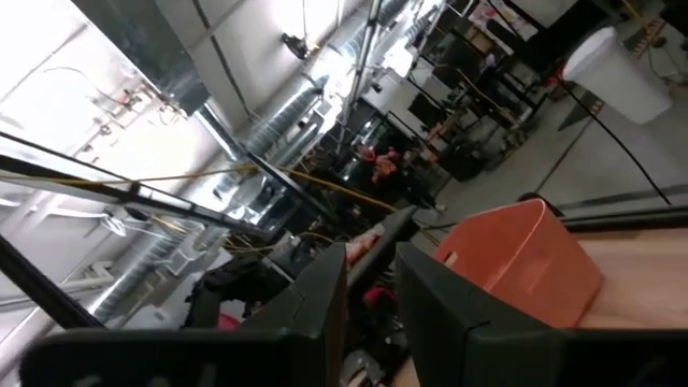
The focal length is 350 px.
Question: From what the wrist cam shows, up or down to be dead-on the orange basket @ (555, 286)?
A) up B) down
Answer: B

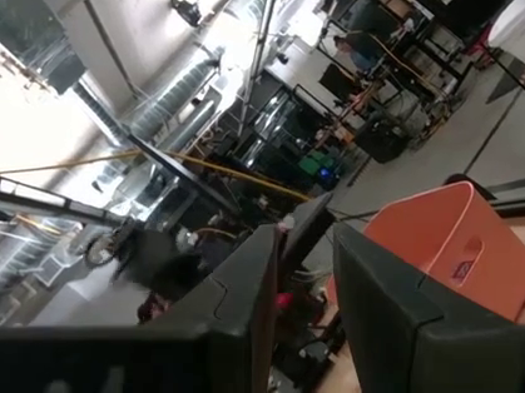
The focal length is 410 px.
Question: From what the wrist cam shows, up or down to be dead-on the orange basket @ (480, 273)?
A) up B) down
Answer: B

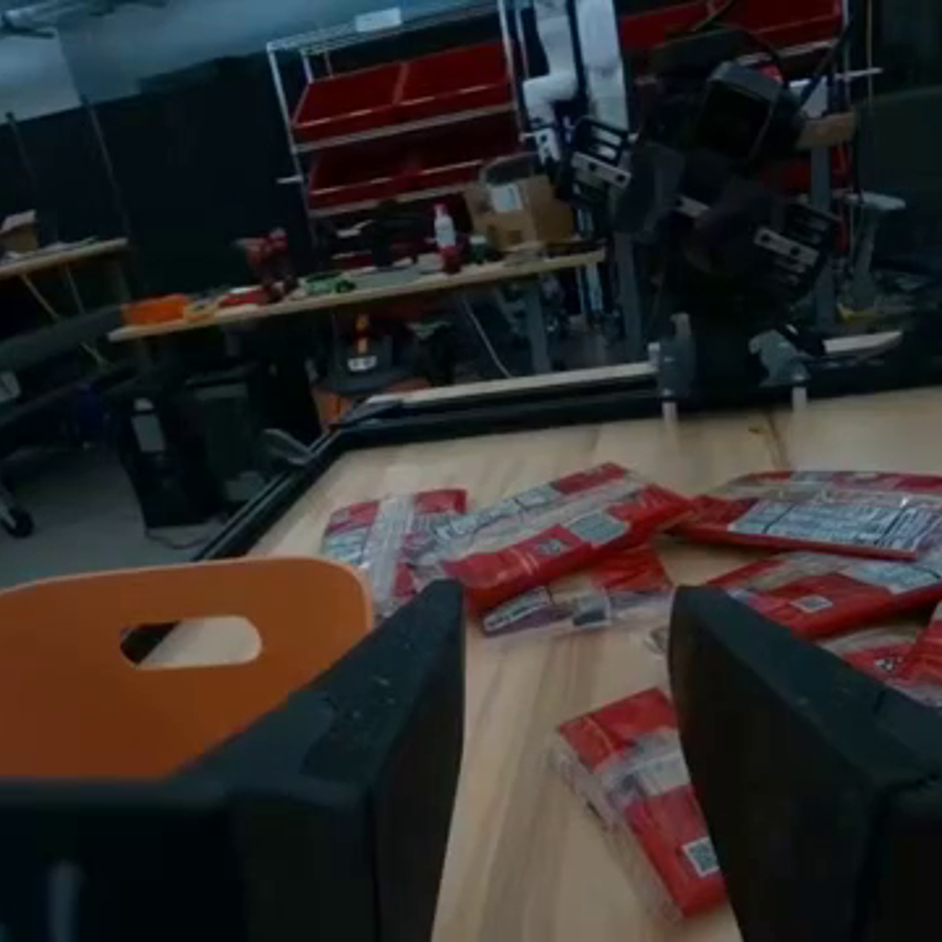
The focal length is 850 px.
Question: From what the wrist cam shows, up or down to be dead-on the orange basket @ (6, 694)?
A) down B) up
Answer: A

